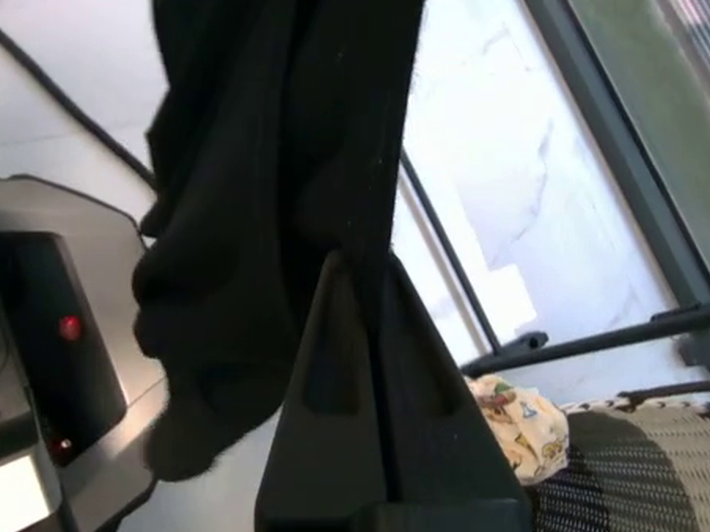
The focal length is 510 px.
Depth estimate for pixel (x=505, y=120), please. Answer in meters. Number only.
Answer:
1.33
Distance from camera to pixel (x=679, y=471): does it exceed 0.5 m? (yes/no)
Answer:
Yes.
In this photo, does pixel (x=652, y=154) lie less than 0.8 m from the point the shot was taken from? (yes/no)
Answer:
No.
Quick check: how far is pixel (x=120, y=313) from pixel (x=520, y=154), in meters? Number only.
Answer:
1.05
